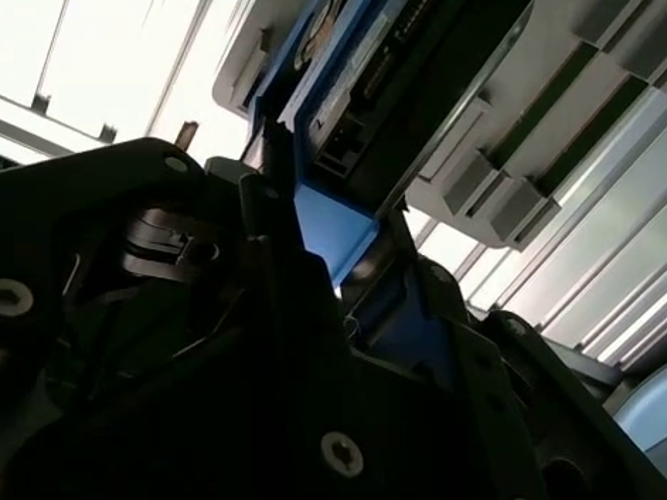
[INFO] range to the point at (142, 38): 27.9 centimeters
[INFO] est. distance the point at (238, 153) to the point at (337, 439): 27.1 centimeters
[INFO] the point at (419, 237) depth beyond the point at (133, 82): 7.3 centimeters
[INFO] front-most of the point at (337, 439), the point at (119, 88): The point at (337, 439)
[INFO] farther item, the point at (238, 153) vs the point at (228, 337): The point at (238, 153)
